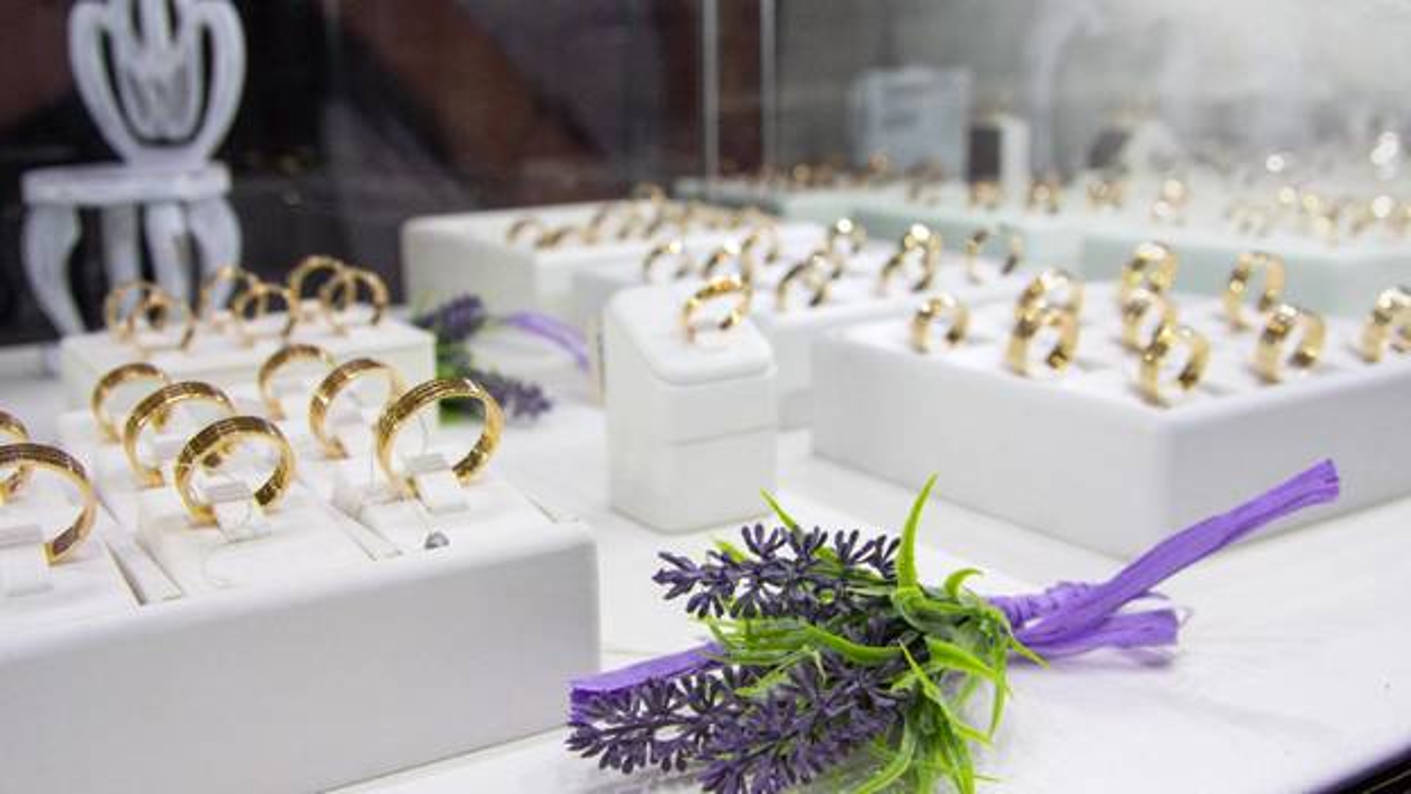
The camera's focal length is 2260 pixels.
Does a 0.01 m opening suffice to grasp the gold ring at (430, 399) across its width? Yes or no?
No
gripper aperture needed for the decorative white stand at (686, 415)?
3.7 cm
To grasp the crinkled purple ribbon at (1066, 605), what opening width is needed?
1.2 cm
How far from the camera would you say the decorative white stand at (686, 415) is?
47.7 cm
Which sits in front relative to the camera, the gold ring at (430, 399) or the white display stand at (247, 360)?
The gold ring
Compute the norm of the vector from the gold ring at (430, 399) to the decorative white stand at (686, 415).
9.3 cm
